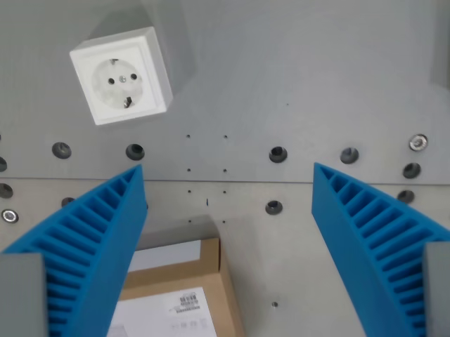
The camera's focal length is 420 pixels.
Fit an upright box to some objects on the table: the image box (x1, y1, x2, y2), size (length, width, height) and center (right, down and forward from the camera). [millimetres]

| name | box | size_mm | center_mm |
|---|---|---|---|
| white power socket | [70, 27, 173, 125] | [63, 63, 52] | [-82, -80, 359] |

